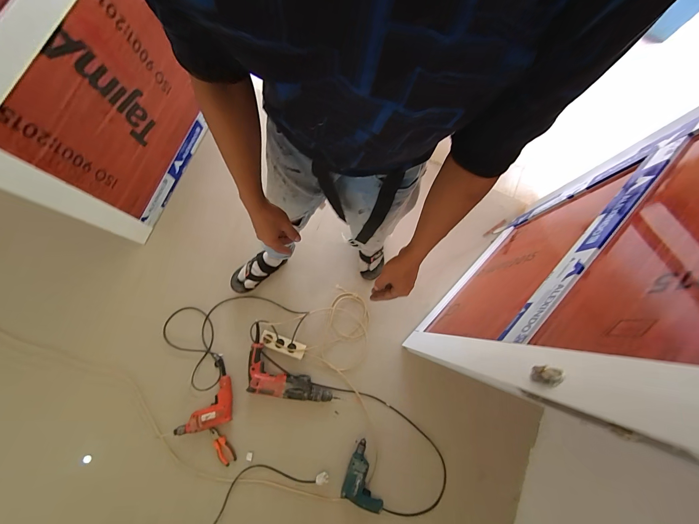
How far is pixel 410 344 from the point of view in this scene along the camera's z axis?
124.8 cm

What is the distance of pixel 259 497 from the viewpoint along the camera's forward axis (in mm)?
1177

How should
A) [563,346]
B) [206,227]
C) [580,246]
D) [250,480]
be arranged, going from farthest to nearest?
[206,227] > [250,480] > [580,246] > [563,346]

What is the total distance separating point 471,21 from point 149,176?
1.365 metres

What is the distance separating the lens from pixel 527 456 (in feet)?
3.807

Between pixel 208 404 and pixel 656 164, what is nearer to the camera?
pixel 656 164

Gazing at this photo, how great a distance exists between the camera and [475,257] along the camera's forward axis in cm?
134.9

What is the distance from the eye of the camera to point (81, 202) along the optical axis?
1.013 metres

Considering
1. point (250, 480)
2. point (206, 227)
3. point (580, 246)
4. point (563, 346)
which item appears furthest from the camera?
point (206, 227)

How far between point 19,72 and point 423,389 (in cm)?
154.4

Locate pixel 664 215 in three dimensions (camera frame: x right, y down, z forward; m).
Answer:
(0.558, -0.082, 0.528)

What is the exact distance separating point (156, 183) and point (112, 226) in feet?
0.800

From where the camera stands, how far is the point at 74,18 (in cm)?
78.3

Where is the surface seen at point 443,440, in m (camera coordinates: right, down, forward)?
(0.378, 0.714, 1.195)

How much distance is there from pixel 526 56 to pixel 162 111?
52.54 inches

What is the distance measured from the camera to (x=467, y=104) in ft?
0.847

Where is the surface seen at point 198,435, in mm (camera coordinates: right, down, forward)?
(-582, 668, 1145)

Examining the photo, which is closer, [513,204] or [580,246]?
[580,246]

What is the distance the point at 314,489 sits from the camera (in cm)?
114.2

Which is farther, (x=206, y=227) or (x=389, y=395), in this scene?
(x=206, y=227)

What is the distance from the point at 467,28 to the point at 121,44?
1182 mm

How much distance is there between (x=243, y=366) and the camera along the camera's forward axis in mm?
1262

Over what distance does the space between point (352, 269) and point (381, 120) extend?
1.031 metres
